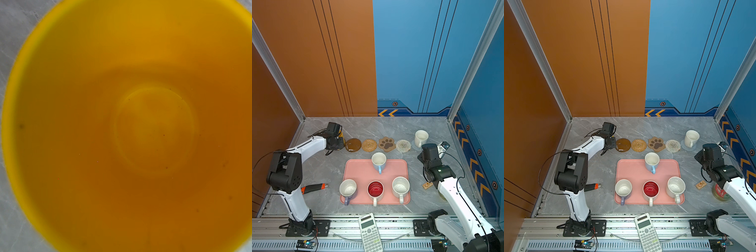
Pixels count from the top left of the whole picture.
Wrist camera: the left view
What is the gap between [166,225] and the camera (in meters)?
0.075

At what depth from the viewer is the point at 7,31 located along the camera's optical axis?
18.8cm

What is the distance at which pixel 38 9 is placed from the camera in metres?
0.182

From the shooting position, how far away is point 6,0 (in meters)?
0.189

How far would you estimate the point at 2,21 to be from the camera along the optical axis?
0.189 meters

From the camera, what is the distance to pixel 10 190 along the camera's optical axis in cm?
18.0

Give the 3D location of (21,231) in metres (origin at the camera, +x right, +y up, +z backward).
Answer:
(-0.090, -0.089, -0.176)

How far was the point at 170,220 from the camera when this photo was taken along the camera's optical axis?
7.8 centimetres

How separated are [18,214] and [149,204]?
5.54 inches

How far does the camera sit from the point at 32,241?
0.174 m

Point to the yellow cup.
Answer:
[147,129]

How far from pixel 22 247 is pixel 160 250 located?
162 millimetres

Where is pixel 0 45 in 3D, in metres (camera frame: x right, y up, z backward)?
(-0.118, 0.073, -0.188)
